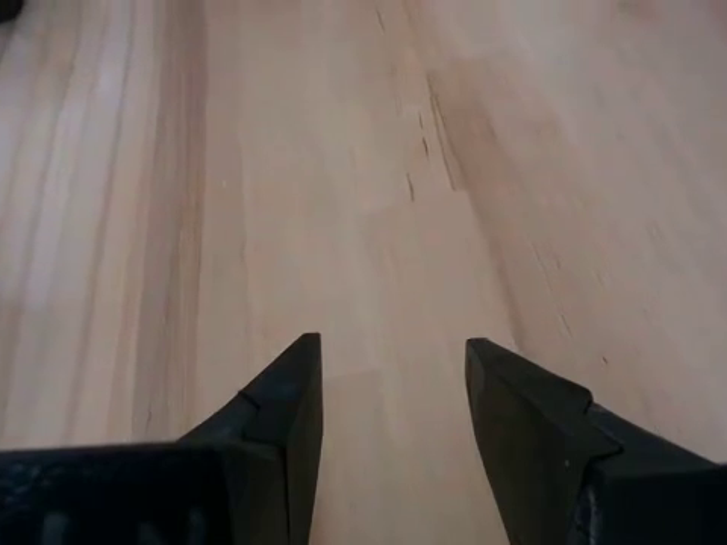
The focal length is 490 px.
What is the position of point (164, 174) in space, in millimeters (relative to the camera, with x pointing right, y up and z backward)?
(-96, 47, -237)

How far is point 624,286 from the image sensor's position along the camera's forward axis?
0.531ft

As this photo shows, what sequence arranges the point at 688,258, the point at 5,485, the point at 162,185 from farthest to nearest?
the point at 162,185 → the point at 688,258 → the point at 5,485

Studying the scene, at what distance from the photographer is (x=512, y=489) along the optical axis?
81mm

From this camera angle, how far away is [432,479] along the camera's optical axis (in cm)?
14.6

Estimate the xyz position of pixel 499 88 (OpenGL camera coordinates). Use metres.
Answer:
(0.061, 0.082, -0.217)

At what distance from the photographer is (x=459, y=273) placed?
178 mm

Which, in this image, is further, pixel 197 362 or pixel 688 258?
pixel 197 362

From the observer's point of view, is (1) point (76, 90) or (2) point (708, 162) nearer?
(2) point (708, 162)

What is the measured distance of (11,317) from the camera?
215 millimetres

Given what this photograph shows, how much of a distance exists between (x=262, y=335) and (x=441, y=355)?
0.067 metres

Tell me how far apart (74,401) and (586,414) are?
0.610 feet

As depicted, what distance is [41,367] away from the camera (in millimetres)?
198

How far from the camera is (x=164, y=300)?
0.201 m

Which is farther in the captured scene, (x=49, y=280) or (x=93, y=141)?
(x=93, y=141)

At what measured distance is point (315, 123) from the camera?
9.12 inches

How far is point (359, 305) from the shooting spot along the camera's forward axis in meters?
0.181

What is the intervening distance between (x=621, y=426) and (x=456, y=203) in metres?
0.134

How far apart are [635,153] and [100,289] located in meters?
0.225

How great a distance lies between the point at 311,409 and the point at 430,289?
0.102m

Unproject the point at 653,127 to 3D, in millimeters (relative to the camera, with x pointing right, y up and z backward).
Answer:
(114, 57, -190)

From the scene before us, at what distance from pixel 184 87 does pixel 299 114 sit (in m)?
0.077

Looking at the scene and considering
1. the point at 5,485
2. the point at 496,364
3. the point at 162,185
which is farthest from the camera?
the point at 162,185
